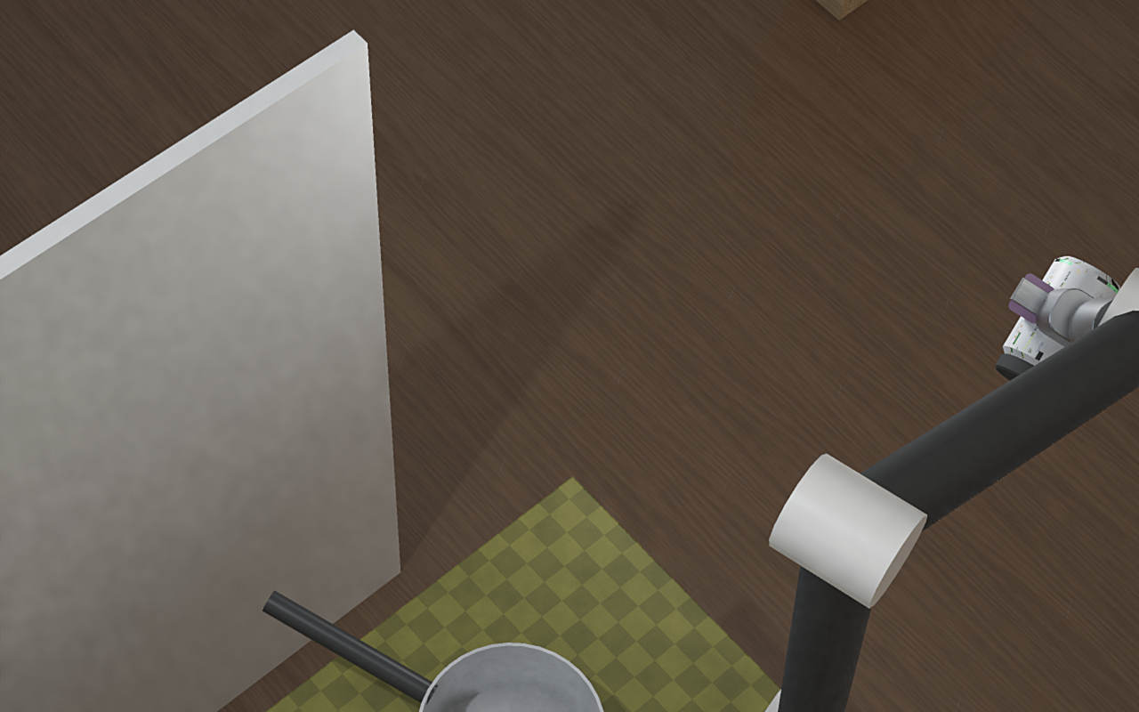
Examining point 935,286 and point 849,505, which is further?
point 935,286

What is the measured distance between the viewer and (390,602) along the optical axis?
2993mm

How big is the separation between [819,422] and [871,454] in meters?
0.09

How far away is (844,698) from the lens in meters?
1.79

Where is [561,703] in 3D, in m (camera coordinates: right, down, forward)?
(-0.007, 0.328, 2.127)

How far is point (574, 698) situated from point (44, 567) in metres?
0.60

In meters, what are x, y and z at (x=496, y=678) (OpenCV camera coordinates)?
(-0.069, 0.303, 2.114)

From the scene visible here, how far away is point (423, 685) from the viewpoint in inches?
80.04

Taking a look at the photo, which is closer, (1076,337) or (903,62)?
(1076,337)

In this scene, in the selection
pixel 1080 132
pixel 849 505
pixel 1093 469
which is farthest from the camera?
pixel 1080 132

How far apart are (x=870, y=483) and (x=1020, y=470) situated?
1710 mm

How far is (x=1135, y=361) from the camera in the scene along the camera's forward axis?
5.524 ft

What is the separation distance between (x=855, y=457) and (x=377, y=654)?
124.1cm

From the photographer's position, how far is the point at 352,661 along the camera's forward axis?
2.04 meters

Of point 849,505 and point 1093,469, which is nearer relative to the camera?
point 849,505

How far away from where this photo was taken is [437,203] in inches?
130.92

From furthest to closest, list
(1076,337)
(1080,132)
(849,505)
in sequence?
(1080,132)
(1076,337)
(849,505)

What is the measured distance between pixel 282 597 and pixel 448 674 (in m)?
0.17

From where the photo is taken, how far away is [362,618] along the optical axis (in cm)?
298.0

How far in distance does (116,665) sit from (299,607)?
63.3 cm

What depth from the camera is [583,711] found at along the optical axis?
2.09 metres

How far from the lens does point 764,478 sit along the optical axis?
3.11m

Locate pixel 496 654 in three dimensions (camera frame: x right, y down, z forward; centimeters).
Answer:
(-6.7, 27.4, 207.0)
